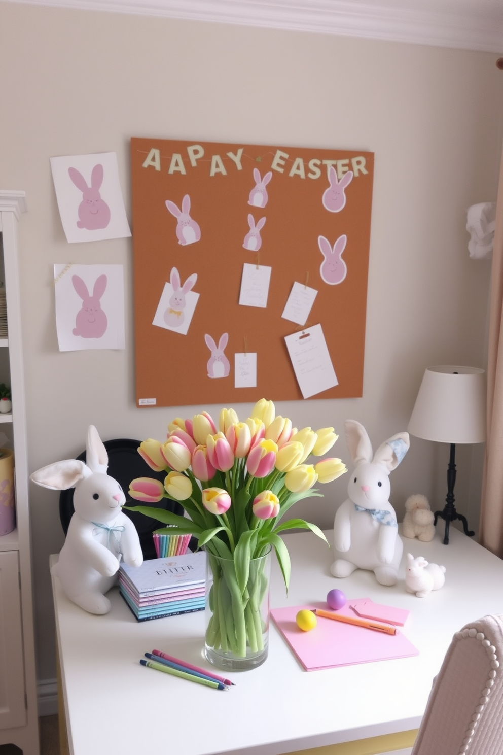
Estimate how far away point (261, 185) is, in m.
2.051
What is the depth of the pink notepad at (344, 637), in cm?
149.5
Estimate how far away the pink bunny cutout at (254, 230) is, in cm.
206.8
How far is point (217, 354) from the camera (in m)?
2.090
